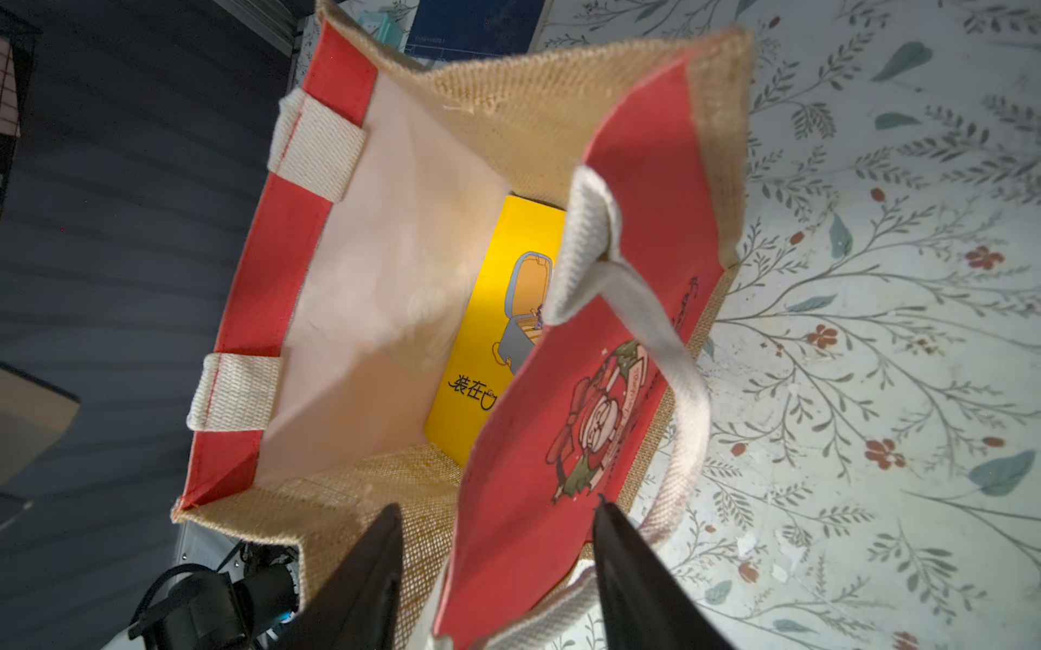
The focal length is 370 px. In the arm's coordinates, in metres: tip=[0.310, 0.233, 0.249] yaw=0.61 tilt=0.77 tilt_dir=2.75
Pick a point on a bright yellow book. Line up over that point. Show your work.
Bright yellow book: pixel (501, 316)
Where the gripper would land: (639, 429)
Gap right in the image ≈ -0.090 m
Gap up in the image ≈ 0.085 m
Image right, in the arm's axes = (cos(yaw), sin(yaw)) = (cos(0.61), sin(0.61)) = (0.820, 0.573)
Image up, in the arm's axes = (-sin(yaw), cos(yaw)) = (-0.573, 0.820)
Move = gap right · image right + gap up · image up = -0.090 · (0.820, 0.573) + 0.085 · (-0.573, 0.820) = (-0.123, 0.018) m
New position = tip + move = (0.310, 0.233) + (-0.123, 0.018) = (0.187, 0.251) m
Length of the move = √((-0.123)² + 0.018²) = 0.124 m
Lined up already (within 0.02 m)? 0.124 ≥ 0.02, so no
